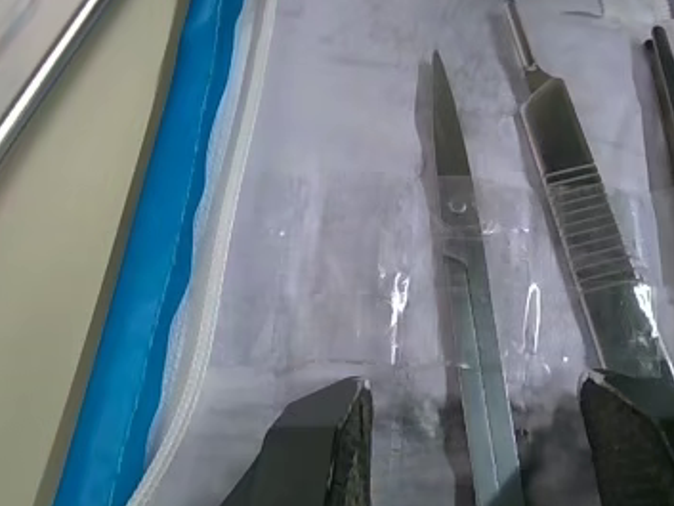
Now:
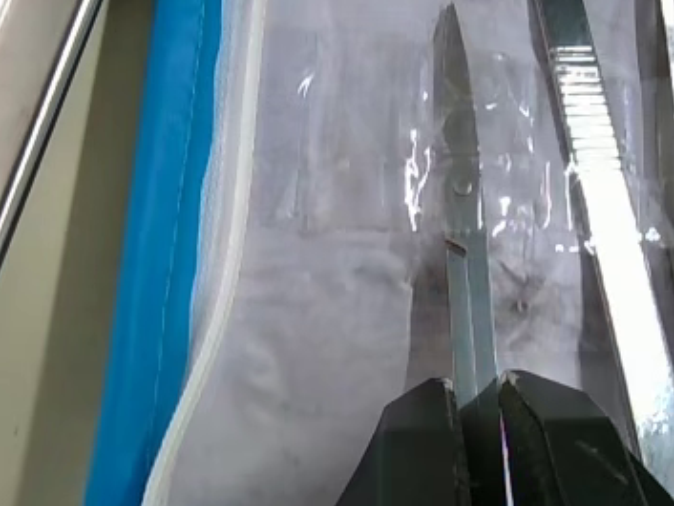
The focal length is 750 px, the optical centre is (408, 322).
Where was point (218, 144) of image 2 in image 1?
[194, 283]
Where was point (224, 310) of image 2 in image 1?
[184, 454]
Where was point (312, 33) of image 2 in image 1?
[296, 176]
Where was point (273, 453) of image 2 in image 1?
out of view
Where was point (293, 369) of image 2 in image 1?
out of view
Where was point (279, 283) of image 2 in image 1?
[251, 423]
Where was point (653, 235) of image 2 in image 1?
out of view
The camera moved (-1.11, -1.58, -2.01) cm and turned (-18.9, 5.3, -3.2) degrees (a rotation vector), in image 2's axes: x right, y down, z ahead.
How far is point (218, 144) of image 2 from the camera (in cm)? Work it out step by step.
Same point in image 1: (194, 283)
Lens distortion: small
Corrected for the turn = (194, 283) rotated by (18.9, -5.3, 3.2) degrees = (106, -1)
Shift in y = -1 - 144 = -145 px
Pixels from centre = -1 - 322 = -323 px
Depth = (focal length × move down - pixels from centre × move ahead) / shift = (750 × (-1.58) - (-323) × (-2.01)) / (-145) = (-1185 - 649.23) / (-145) = -1834.23 / (-145) = 12.6 cm
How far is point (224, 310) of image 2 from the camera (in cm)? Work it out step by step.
Same point in image 1: (184, 454)
Lens distortion: small
Corrected for the turn = (184, 454) rotated by (18.9, -5.3, 3.2) degrees = (105, 189)
Shift in y = 189 - 310 = -121 px
Pixels from centre = 189 - 322 = -133 px
Depth = (focal length × move down - pixels from centre × move ahead) / shift = (750 × (-1.58) - (-133) × (-2.01)) / (-121) = (-1185 - 267.33) / (-121) = -1452.33 / (-121) = 12.0 cm
